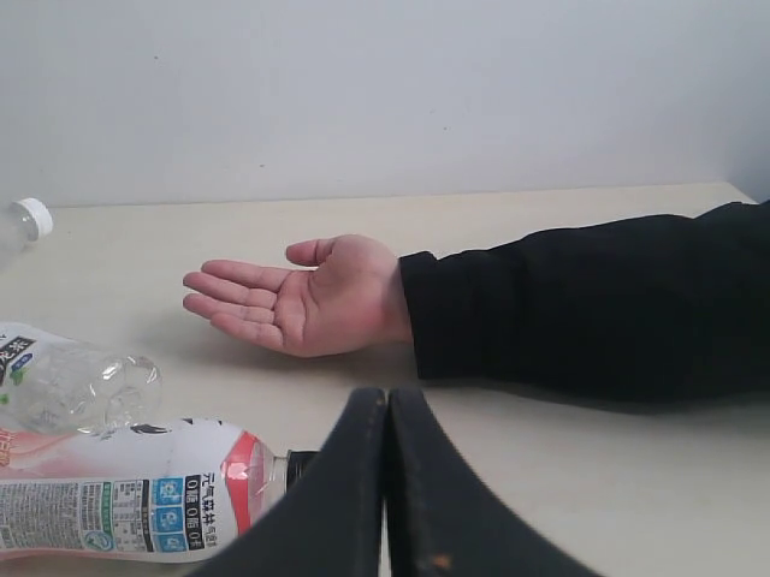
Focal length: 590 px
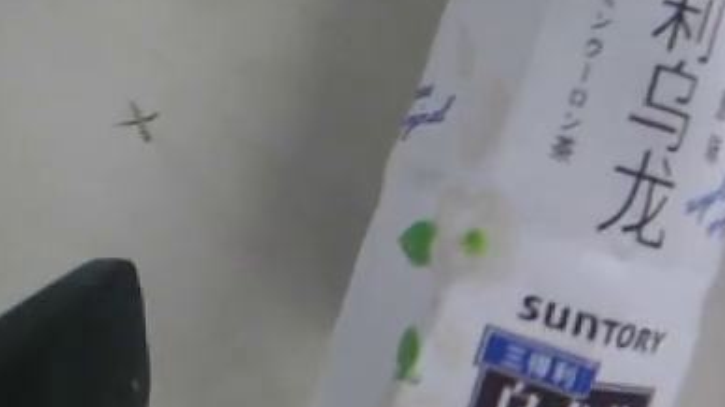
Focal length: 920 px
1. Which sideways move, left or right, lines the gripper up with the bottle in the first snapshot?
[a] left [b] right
a
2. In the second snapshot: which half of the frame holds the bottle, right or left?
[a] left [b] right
b
